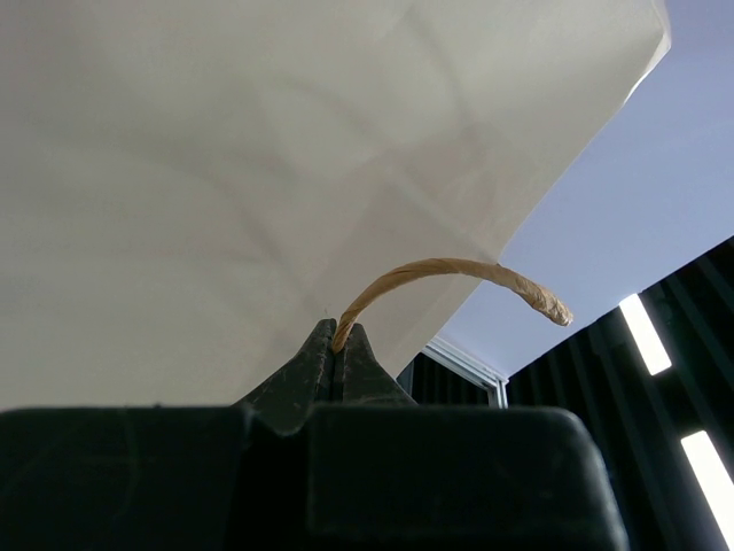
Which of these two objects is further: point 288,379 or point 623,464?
point 623,464

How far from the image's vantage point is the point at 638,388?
2244mm

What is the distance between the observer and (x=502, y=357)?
1060mm

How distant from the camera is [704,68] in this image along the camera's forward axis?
63.9 centimetres

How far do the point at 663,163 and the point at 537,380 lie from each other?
238.6 centimetres

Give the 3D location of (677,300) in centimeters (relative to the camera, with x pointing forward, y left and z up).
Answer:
(230.9, -165.3, -10.5)

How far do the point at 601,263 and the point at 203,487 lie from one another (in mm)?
963

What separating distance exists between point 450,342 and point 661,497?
1.516 meters

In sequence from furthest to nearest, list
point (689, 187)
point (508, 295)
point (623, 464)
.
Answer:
point (623, 464) → point (508, 295) → point (689, 187)

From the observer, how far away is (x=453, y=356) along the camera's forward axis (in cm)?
104.2

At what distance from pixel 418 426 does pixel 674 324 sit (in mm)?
2744

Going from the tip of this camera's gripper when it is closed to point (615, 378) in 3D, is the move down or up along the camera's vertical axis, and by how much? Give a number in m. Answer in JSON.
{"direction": "down", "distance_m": 0.499}

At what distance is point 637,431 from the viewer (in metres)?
2.101

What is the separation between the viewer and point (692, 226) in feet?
2.611

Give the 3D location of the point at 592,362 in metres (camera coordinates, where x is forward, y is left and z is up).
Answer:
(2.599, -1.360, -0.477)

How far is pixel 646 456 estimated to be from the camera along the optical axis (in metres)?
2.000

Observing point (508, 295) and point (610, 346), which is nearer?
point (508, 295)

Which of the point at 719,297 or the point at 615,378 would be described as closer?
the point at 719,297

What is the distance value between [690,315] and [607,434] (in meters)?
0.717

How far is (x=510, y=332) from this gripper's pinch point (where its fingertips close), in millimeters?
928

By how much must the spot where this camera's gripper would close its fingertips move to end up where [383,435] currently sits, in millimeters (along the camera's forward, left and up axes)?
(-117, -7, 5)

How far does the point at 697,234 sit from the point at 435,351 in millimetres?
549

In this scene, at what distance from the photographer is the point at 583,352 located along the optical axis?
2685 millimetres

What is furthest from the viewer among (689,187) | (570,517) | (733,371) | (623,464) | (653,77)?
(623,464)

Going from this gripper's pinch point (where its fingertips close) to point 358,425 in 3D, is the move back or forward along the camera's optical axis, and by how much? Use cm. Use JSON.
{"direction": "back", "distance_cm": 11.6}

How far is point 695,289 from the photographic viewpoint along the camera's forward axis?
2257 mm

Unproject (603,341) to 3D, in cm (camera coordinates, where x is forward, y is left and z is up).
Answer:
(258.0, -141.7, -35.5)
